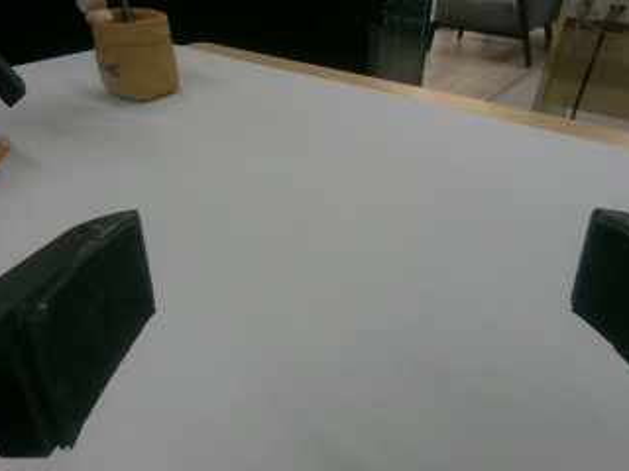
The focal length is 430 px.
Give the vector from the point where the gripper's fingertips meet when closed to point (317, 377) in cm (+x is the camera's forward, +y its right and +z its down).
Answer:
(6.9, -1.2, 5.4)

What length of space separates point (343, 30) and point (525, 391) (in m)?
1.568

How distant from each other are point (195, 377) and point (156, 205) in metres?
0.149

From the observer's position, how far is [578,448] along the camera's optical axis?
151 mm

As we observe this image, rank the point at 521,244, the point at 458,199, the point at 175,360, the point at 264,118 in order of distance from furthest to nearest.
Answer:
1. the point at 264,118
2. the point at 458,199
3. the point at 521,244
4. the point at 175,360

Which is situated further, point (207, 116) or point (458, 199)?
point (207, 116)

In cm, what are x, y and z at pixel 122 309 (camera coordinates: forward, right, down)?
(8.3, -3.7, 1.4)

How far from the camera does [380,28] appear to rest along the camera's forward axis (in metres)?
1.590

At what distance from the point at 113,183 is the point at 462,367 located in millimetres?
269

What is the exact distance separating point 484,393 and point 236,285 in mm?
130

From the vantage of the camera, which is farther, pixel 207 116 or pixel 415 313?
pixel 207 116

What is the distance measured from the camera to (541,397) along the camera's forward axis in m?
0.168

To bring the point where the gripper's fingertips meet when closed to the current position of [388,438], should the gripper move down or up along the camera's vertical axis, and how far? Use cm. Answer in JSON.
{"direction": "down", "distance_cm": 7.0}

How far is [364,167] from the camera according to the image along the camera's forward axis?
1.090ft

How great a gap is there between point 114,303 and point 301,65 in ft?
1.994

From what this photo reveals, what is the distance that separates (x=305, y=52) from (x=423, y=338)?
4.880 feet

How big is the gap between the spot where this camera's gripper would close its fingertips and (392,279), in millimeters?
121

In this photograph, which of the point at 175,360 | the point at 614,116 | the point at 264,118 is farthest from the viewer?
the point at 614,116

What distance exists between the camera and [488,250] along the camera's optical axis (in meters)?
0.245

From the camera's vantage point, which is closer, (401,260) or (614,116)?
(401,260)

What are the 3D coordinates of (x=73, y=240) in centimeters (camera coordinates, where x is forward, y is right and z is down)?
(7.8, -4.3, 0.1)

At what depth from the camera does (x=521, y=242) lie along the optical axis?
25.1 centimetres

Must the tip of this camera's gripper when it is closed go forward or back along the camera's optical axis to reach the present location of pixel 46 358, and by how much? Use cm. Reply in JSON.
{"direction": "back", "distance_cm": 5.1}

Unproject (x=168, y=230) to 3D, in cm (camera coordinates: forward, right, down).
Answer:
(27.1, -9.1, -0.3)

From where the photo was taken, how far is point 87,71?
21.59 inches

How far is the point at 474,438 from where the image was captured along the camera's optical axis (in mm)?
156

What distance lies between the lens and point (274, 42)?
1.474m
